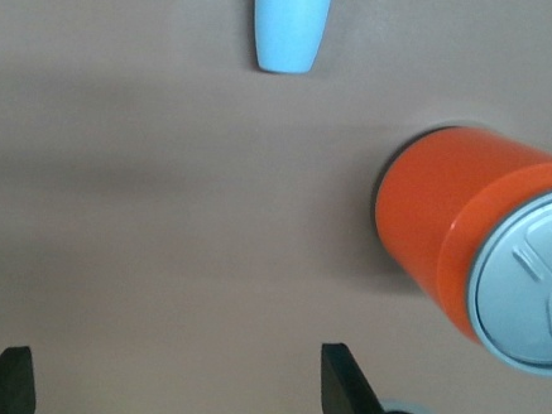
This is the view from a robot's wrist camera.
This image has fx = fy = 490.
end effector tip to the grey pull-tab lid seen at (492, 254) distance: 12 in.
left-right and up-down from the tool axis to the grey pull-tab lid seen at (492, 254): Right by 9 in / down by 1 in.
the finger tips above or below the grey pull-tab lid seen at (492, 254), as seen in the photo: Below.
